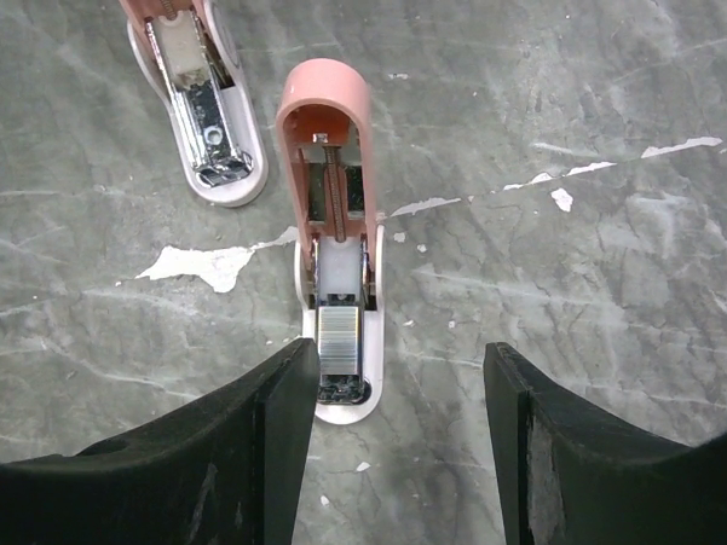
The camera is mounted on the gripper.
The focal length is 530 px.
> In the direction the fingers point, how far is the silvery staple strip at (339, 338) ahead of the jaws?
The silvery staple strip at (339, 338) is 0.011 m ahead.
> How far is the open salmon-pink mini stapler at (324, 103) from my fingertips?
My estimate: 0.070 m.
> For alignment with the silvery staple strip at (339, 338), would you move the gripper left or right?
That's left.
